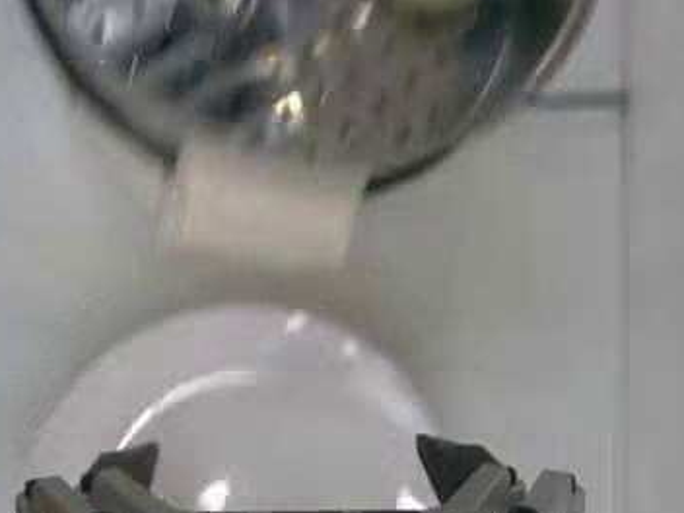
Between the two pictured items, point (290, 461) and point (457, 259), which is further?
point (457, 259)

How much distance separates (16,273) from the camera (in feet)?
1.411

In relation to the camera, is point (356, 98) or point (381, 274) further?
point (381, 274)

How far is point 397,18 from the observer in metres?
0.383

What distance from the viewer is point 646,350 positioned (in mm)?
558

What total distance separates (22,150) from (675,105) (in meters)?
0.508

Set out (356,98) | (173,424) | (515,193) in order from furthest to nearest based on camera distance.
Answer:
(515,193)
(173,424)
(356,98)

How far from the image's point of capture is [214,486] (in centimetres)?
44.2

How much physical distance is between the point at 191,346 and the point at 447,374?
0.670 feet

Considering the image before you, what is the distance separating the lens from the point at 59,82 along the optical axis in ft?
1.515

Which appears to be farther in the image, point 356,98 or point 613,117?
point 613,117

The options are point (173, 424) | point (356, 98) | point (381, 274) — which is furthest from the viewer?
point (381, 274)

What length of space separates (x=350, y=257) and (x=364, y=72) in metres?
0.168

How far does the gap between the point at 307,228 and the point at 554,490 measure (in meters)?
0.162

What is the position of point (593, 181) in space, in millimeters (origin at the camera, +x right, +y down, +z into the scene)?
(212, -62, 582)

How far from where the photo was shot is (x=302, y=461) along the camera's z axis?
46.3cm

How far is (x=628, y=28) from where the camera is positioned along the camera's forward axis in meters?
0.615

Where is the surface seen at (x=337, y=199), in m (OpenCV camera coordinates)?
(-0.003, -0.026, 0.300)

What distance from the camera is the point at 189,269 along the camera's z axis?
46.7 centimetres

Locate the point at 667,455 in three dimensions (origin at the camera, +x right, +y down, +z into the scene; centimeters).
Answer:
(25.2, 15.6, 52.1)

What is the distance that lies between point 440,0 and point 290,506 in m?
0.346

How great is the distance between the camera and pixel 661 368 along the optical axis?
1.769 ft

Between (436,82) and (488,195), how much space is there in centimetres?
18.6
